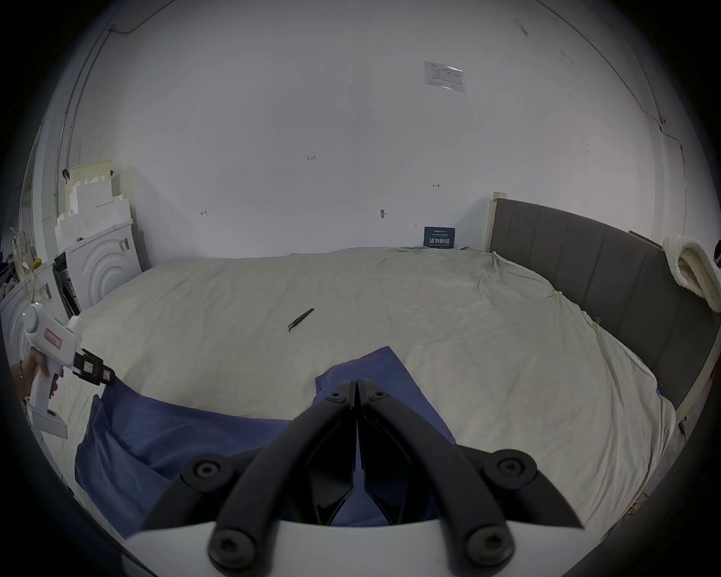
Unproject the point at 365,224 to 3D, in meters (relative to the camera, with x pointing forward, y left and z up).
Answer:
(1.021, -0.024, 0.320)

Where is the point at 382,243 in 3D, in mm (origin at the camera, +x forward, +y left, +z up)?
(1065, -109, 233)

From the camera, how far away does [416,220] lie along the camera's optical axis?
40.24 inches

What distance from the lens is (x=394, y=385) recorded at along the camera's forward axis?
316 mm

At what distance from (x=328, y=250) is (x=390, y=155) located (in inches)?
22.22

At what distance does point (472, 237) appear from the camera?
3.481 feet

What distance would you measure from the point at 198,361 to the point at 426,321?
1.667 feet

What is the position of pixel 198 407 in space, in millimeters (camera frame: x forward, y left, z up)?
(251, 268, -196)

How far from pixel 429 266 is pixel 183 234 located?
1.368m

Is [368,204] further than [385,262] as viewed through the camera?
Yes

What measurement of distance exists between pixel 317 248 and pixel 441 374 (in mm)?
883

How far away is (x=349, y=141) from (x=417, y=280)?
72.1 centimetres

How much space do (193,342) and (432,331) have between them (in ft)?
1.800

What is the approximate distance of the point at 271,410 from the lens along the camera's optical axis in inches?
10.82

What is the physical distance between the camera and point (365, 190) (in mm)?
951

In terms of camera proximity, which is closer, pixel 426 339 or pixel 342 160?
pixel 426 339

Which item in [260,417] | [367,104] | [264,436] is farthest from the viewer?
[367,104]

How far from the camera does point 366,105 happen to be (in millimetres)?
761

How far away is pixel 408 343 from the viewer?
1.353 ft

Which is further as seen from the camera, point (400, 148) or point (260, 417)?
point (400, 148)

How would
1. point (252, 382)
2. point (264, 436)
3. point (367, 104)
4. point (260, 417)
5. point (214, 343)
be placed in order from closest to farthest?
point (264, 436) → point (260, 417) → point (252, 382) → point (214, 343) → point (367, 104)

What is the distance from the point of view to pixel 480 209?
992 mm

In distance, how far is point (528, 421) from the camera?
0.732 ft
